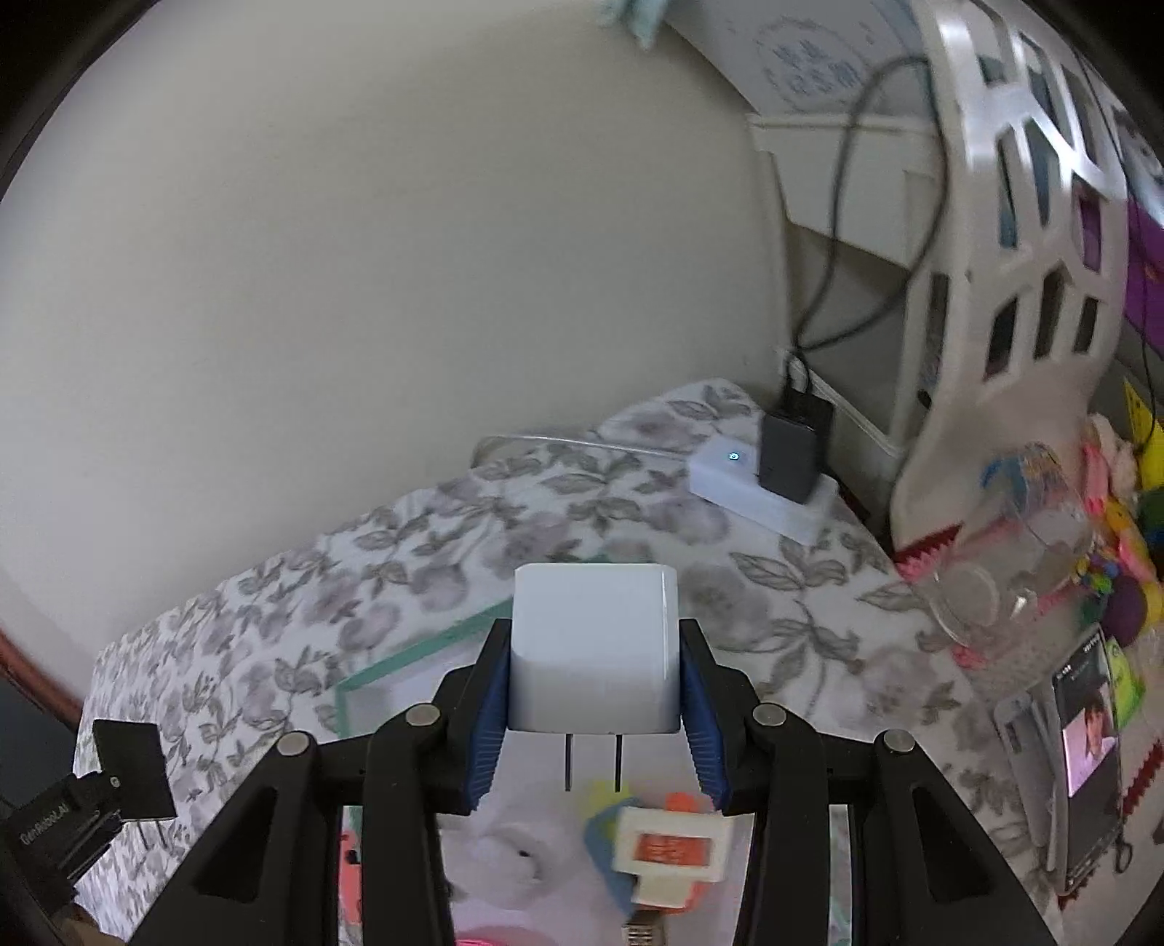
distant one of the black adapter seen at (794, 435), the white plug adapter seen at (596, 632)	the black adapter
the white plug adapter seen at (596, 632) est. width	4.0 centimeters
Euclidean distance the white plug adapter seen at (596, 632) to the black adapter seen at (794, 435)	21.1 centimeters
